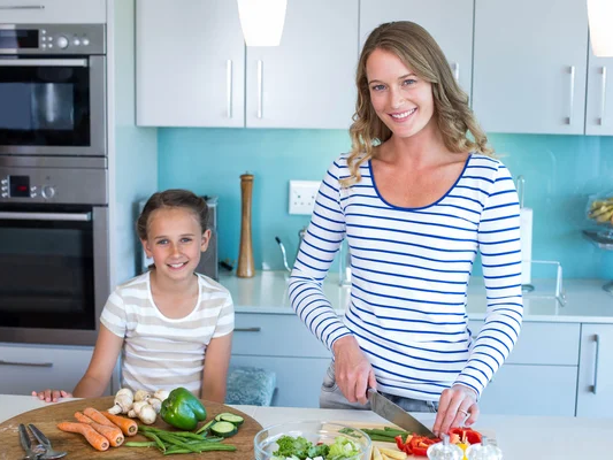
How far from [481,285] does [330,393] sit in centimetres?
146

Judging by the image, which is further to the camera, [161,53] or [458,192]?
[161,53]

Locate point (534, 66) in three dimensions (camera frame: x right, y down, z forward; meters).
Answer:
(0.75, -0.54, 2.77)

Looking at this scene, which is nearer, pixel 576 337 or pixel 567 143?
pixel 576 337

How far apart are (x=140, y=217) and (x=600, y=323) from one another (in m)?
1.50

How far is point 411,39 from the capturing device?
5.11 ft

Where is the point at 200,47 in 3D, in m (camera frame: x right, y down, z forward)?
(-0.36, -0.61, 2.81)

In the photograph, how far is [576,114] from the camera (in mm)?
2773

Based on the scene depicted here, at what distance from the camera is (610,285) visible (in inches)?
120

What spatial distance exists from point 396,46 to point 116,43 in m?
1.33

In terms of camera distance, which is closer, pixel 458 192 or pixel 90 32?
pixel 458 192

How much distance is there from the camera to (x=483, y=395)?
2711mm

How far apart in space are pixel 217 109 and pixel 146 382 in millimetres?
1162

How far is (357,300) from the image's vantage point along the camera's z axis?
66.4 inches

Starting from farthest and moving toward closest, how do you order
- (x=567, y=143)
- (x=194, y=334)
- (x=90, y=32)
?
(x=567, y=143) > (x=90, y=32) > (x=194, y=334)

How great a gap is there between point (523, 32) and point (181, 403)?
186cm

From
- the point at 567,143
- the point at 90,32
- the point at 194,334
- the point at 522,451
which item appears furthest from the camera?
the point at 567,143

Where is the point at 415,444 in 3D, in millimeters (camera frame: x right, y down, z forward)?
(178, 350, 1365)

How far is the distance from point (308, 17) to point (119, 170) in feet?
2.64

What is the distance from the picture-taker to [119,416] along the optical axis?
1.48 meters

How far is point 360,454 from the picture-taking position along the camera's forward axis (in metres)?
1.21

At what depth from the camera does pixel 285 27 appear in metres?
2.79

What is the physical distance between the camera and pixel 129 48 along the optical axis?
276 centimetres
